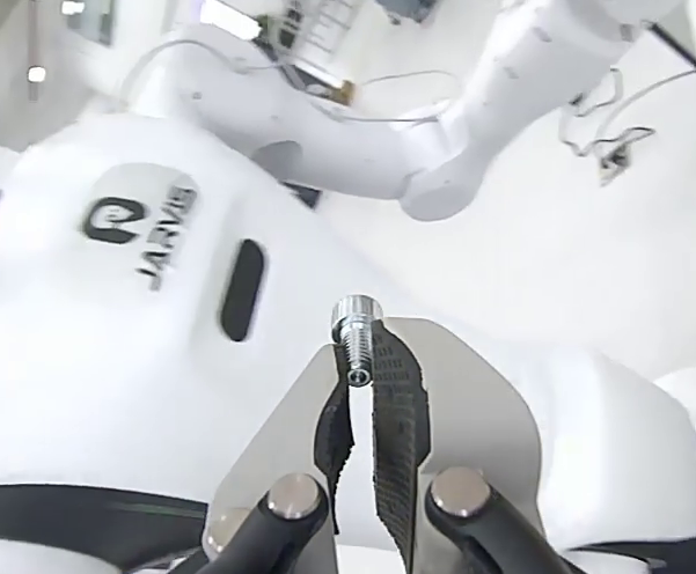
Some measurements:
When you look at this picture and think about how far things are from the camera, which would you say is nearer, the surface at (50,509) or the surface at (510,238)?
the surface at (50,509)
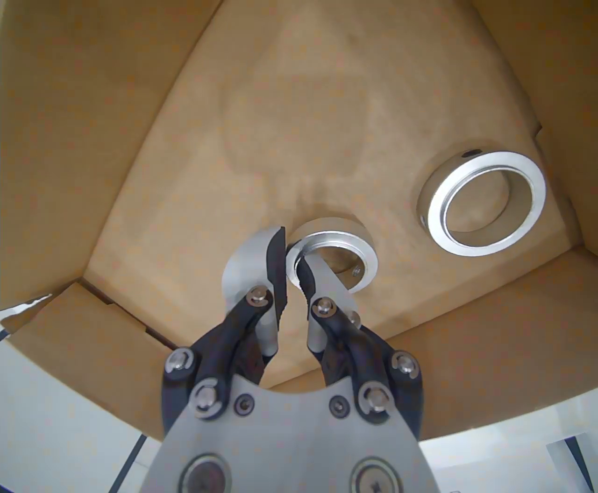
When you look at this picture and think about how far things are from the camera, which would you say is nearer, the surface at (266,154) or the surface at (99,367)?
the surface at (266,154)
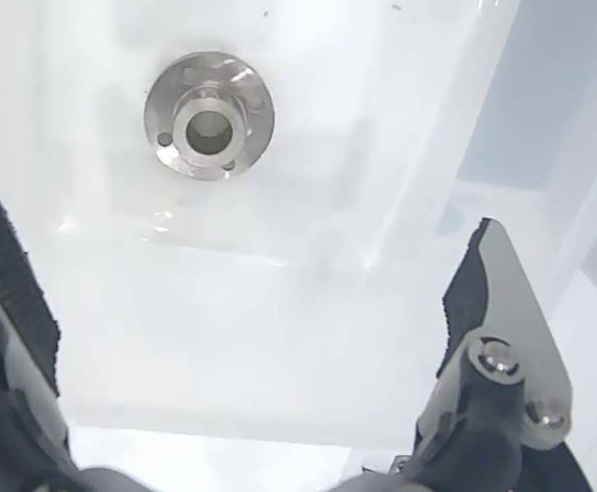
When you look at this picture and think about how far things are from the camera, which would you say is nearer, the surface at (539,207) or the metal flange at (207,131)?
the metal flange at (207,131)
